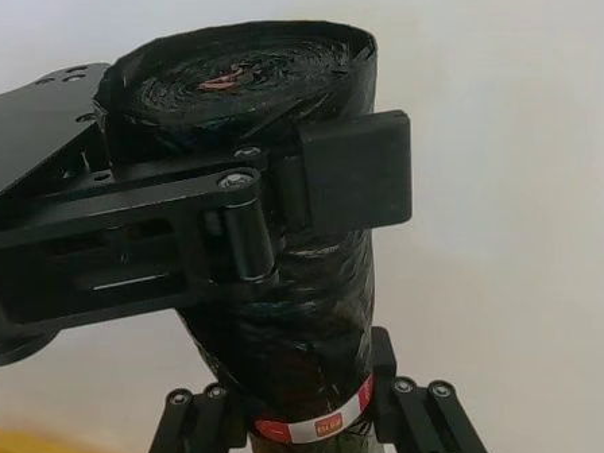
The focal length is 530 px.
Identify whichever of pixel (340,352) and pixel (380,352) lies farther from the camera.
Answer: pixel (380,352)
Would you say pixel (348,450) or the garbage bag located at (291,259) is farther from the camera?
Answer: pixel (348,450)
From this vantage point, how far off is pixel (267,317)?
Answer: ~116 millimetres
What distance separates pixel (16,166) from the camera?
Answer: ~82 millimetres
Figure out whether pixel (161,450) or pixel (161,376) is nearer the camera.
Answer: pixel (161,450)
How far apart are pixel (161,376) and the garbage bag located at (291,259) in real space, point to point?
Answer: ~271 millimetres
